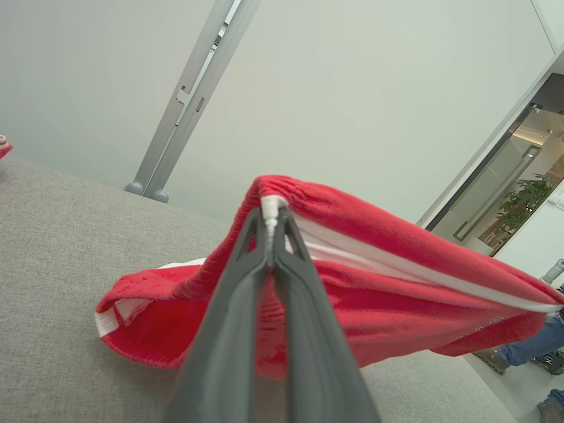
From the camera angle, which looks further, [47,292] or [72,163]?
[72,163]

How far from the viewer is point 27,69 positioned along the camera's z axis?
49.3 centimetres

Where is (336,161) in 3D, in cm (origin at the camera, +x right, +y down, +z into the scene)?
(16.5, -15.5, 88.9)

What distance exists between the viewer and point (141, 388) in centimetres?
19.9

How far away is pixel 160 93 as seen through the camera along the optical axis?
609mm

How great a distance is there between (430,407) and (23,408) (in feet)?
1.469

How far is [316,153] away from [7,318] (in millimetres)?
768

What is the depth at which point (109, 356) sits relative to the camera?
20.2cm

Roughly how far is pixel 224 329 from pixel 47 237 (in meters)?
0.280

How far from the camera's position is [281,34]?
64.0cm

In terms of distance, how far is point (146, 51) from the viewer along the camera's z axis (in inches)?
21.91

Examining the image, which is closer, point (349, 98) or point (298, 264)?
point (298, 264)

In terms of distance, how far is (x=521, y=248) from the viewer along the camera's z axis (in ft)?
11.414

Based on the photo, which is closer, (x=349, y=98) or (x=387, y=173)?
(x=349, y=98)

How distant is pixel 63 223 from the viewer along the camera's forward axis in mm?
275

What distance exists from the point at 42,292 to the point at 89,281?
0.120ft

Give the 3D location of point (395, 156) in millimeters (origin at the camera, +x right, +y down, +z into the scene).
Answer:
(373, -183, 972)
